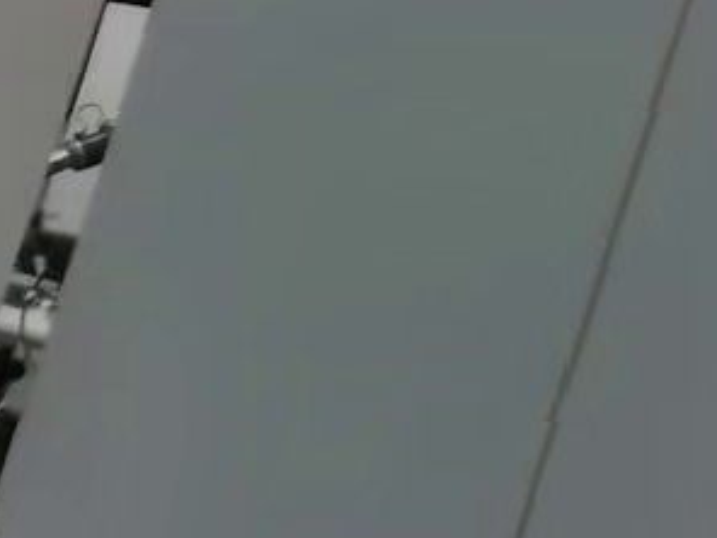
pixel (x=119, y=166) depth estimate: 82.3 cm
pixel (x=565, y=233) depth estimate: 54.0 cm
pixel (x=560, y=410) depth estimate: 52.1 cm
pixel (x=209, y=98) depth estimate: 76.4 cm
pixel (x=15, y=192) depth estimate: 83.9 cm
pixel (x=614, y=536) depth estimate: 49.0 cm
